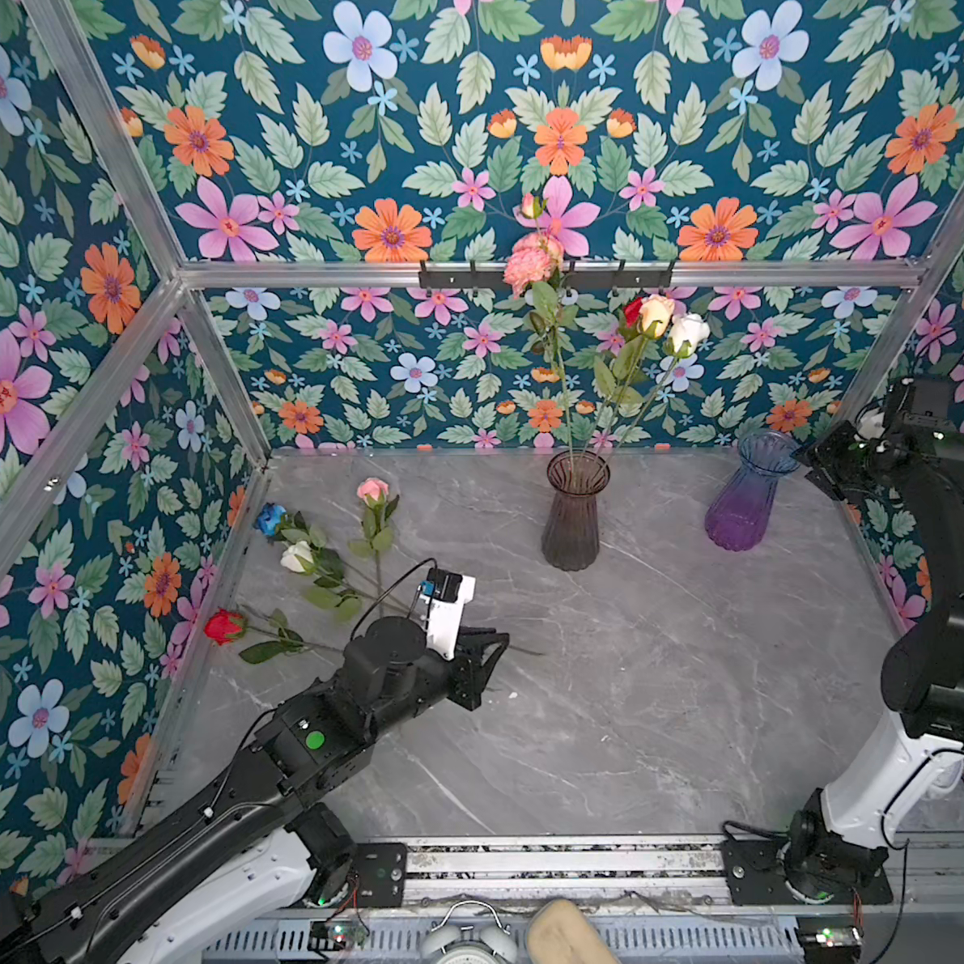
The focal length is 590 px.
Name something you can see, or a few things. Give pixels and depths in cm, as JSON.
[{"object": "blue rose stem", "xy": [272, 520], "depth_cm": 105.9}, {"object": "small pink rose stem", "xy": [376, 540], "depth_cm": 106.6}]
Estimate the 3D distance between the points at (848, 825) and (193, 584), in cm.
102.5
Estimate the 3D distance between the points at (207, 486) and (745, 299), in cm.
100.3
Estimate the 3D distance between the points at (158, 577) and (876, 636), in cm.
116.2
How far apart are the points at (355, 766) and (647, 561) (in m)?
0.657
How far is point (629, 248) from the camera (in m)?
0.933
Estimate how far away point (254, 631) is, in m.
0.965
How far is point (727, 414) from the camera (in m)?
1.191
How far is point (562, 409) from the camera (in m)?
1.190
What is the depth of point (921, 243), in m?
0.924
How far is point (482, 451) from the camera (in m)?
1.247
